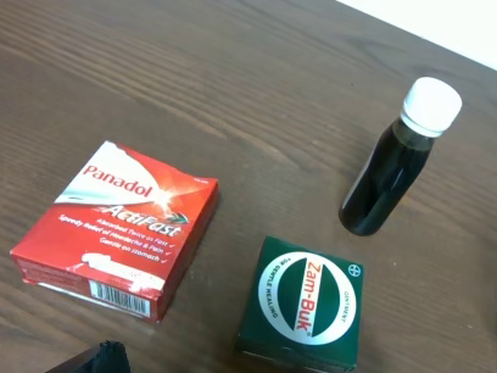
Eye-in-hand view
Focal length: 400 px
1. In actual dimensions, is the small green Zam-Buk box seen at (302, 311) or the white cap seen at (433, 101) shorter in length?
the white cap
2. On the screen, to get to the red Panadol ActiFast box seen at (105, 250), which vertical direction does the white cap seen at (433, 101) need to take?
down
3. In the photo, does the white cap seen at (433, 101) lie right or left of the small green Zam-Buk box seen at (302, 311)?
right
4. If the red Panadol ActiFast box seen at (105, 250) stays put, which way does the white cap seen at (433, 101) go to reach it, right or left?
left
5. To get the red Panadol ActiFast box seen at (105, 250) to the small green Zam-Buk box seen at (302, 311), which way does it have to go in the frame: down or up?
down
